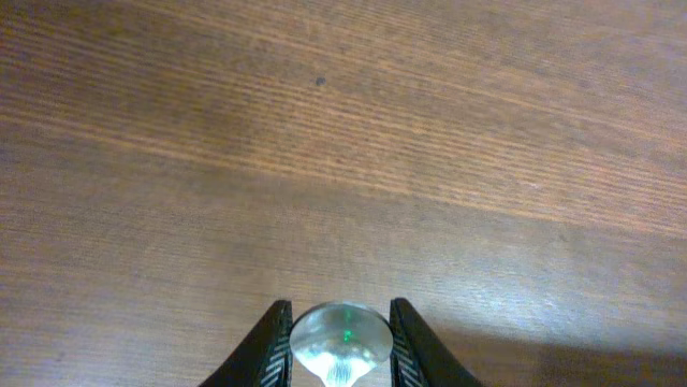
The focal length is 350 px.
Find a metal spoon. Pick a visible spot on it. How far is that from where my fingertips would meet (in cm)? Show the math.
Where the fingertips would meet: at (340, 317), depth ≈ 9.5 cm
Metal spoon: at (341, 339), depth ≈ 9.4 cm
Forward = object depth - fingertip depth = 9.4 - 9.5 = -0.1 cm
Right of the fingertips ≈ 0.0 cm
Down from the fingertips ≈ 0.6 cm
Straight-line distance = √(forward² + right² + down²) = √((-0.1)² + 0.0² + 0.6²) = 0.6 cm
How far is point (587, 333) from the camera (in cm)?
17.7
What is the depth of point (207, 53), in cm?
14.1
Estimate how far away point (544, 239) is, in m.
0.168
